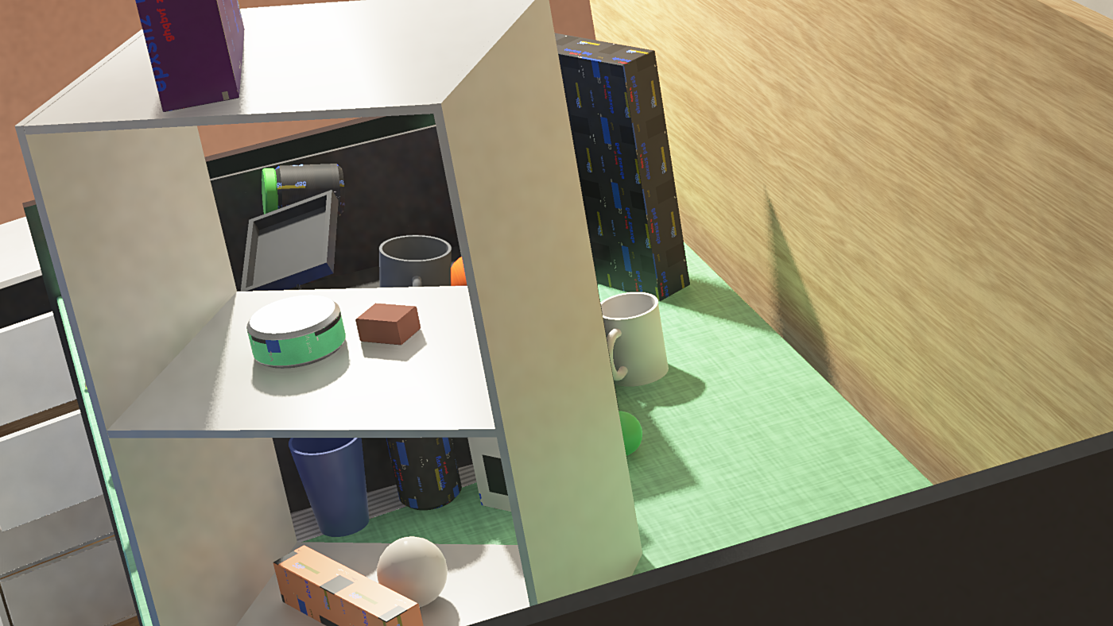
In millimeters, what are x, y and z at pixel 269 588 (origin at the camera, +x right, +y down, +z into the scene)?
(-282, 270, 2248)

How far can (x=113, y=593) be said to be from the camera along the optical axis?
3.765 m

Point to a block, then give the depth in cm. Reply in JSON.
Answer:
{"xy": [388, 323], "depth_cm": 202.8}

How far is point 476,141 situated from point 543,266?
181mm

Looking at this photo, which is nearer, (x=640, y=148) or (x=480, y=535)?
(x=480, y=535)

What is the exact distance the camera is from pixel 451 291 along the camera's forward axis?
2.123 m

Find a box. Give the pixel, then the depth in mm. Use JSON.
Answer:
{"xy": [339, 593], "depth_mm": 2124}

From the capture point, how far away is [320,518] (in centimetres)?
233.0

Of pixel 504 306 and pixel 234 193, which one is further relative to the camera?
pixel 234 193

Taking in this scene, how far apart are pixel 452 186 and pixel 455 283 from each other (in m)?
0.977

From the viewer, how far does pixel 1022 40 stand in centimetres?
185.2

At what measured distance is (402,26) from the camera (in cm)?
193.8

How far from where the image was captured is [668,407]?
2.476 meters

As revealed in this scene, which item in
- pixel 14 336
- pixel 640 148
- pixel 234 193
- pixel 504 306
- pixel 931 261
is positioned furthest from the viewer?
pixel 14 336

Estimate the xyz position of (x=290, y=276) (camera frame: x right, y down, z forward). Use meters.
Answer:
(-0.310, -0.043, 2.669)

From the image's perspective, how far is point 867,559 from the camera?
4.746 ft

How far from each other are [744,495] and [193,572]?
21.63 inches

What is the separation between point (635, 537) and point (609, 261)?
64.6 centimetres

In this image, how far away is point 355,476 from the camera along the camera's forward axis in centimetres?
231.1
